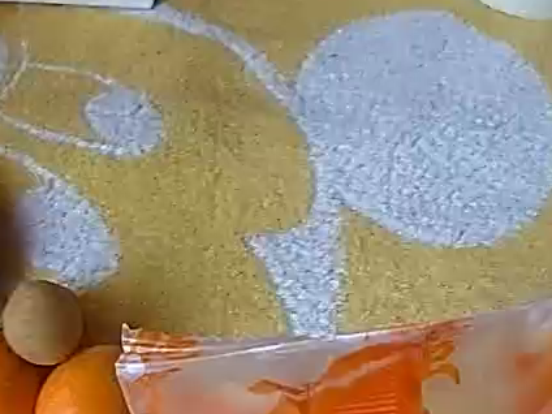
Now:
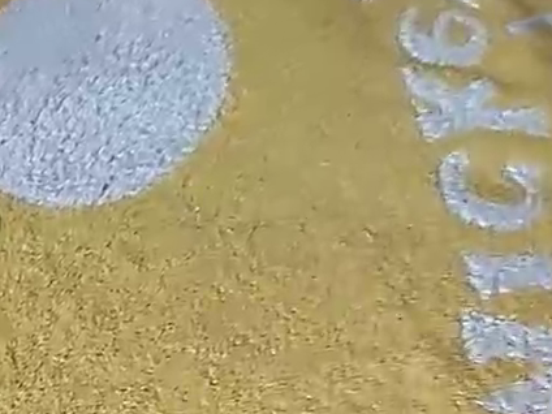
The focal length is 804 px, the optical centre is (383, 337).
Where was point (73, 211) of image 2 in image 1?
[433, 248]
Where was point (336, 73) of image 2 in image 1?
out of view
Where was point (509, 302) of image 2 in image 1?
out of view
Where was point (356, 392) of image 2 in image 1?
out of view
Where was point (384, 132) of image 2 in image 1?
out of view
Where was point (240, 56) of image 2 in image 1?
out of view
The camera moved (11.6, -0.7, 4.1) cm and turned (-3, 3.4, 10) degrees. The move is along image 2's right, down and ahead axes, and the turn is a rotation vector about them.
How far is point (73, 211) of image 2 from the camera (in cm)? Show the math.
Same point in image 1: (433, 248)
Lens distortion: too large to triangulate
Depth ≈ 30.1 cm
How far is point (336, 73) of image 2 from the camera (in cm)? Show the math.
Same point in image 1: out of view, so can't triangulate
Depth ≈ 35.6 cm
